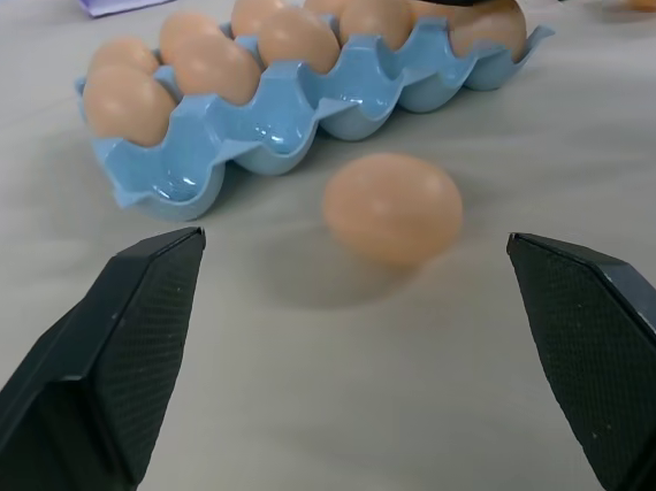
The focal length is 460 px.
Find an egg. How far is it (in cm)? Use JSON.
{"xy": [393, 208], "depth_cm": 15.8}
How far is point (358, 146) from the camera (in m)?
0.250
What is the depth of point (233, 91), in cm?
22.2
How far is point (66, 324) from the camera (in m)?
0.063
